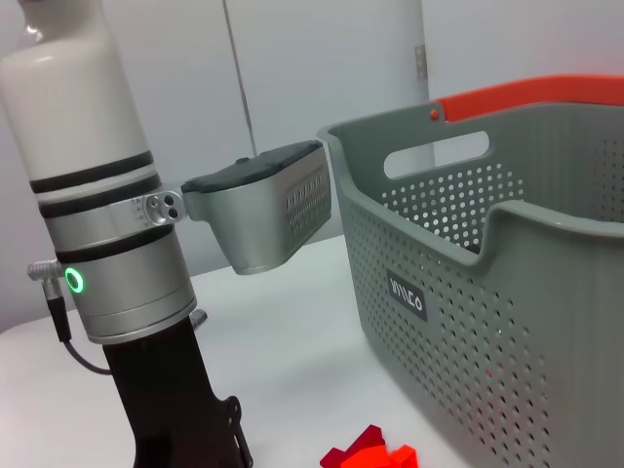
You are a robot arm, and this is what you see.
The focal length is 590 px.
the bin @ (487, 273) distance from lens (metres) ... 0.284
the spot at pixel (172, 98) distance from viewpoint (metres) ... 0.732
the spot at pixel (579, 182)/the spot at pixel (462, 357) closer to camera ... spot at pixel (462, 357)
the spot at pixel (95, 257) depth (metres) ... 0.286
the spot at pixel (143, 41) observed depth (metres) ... 0.702
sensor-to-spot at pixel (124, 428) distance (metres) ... 0.482
